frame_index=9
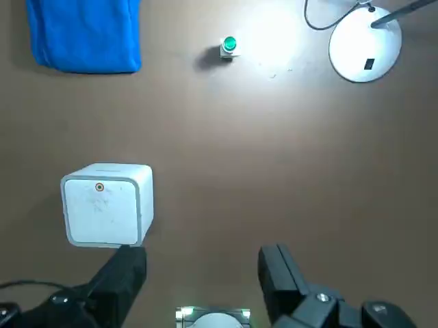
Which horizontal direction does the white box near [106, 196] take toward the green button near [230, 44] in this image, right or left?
Right.
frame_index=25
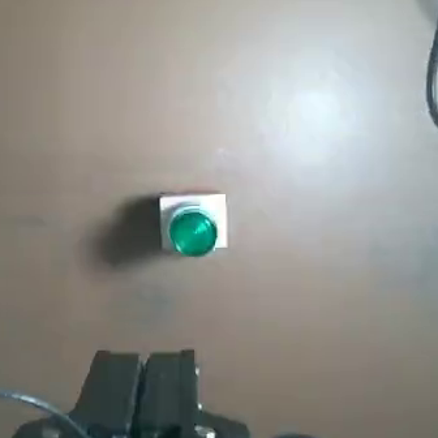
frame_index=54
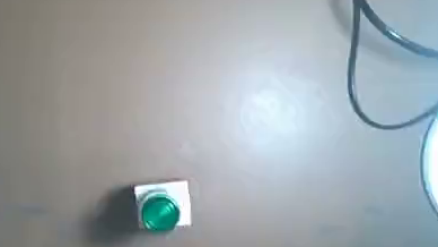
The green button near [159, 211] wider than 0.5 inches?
Yes.
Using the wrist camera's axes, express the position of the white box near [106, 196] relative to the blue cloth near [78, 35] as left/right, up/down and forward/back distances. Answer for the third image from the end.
Right: 2.4 inches, then down: 12.0 inches, then back: 0.5 inches.
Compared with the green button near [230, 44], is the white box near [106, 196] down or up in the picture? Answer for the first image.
Down.
